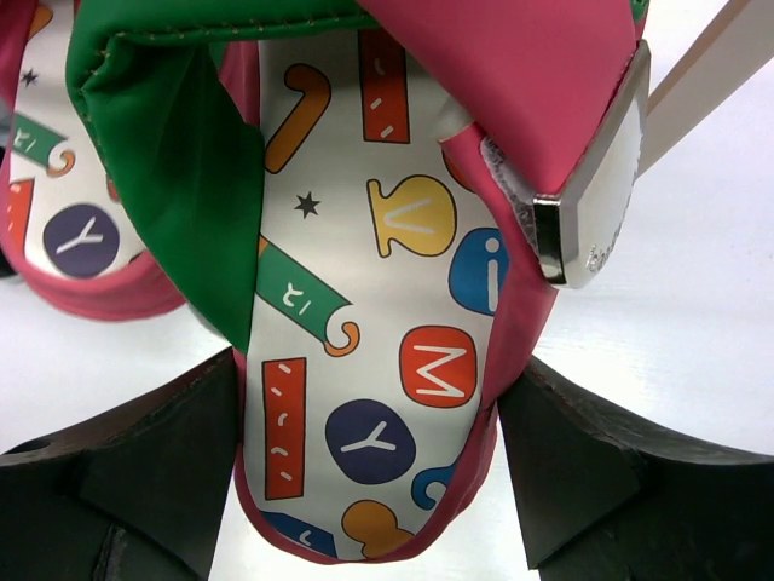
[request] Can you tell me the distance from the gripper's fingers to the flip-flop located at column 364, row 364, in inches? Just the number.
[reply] 1.3
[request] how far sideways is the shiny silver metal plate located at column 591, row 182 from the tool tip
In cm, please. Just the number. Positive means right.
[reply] 3.8
